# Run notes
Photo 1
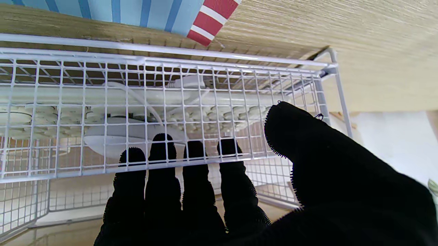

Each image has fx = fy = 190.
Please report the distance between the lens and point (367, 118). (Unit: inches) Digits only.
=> 23.2
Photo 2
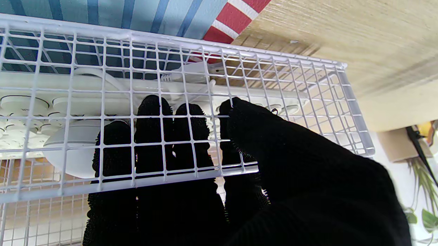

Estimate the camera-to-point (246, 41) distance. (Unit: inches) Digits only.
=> 6.0
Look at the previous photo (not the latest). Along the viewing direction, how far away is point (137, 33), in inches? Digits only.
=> 5.6
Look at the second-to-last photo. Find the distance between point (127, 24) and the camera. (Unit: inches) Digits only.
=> 5.2
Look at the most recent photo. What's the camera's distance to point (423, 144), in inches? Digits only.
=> 29.9
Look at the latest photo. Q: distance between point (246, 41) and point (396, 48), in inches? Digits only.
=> 6.4
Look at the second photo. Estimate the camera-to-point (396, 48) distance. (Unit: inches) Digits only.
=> 7.7
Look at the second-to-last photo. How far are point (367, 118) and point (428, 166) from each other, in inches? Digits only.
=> 9.6
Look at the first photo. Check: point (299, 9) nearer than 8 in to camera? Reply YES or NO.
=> YES.
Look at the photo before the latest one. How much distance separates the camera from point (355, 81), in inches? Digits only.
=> 11.9
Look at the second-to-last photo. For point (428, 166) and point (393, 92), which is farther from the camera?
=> point (428, 166)
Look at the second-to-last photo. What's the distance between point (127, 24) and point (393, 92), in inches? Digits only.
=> 20.2
